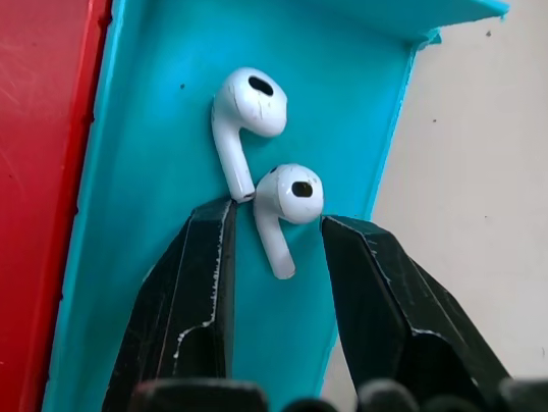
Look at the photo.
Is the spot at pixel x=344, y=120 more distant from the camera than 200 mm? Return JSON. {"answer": false}
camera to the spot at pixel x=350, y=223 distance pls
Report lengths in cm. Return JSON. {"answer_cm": 8.8}
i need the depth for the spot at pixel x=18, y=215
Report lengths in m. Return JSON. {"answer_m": 0.085}
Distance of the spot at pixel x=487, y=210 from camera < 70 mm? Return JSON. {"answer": false}
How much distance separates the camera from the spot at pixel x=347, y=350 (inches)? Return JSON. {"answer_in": 3.2}
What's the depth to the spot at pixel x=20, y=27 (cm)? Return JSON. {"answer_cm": 8.1}
